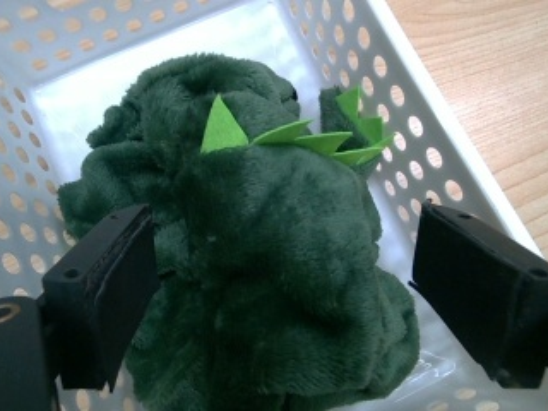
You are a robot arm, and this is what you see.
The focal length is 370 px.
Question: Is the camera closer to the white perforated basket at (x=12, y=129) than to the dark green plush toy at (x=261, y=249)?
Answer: No.

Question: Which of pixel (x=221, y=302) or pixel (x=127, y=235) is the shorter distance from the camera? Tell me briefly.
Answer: pixel (x=127, y=235)

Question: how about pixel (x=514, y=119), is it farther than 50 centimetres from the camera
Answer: No.

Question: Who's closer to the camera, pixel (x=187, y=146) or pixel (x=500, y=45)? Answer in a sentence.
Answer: Pixel (x=187, y=146) is in front.

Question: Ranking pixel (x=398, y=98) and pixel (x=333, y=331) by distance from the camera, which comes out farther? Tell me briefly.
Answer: Probably pixel (x=398, y=98).

